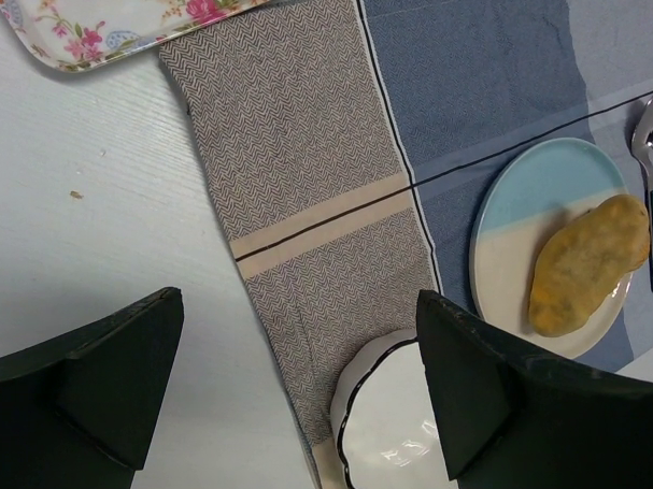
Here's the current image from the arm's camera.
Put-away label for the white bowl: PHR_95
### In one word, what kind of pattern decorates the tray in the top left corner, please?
Floral

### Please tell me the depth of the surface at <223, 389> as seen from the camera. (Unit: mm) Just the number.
292

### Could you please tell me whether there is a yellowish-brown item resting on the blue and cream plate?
Yes, there is.

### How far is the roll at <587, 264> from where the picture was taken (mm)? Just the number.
349

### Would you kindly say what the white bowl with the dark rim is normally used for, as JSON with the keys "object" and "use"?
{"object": "bowl", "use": "holding or serving food"}

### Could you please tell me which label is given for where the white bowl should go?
The white bowl should go to PHR_95.

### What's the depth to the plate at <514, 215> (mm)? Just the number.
376

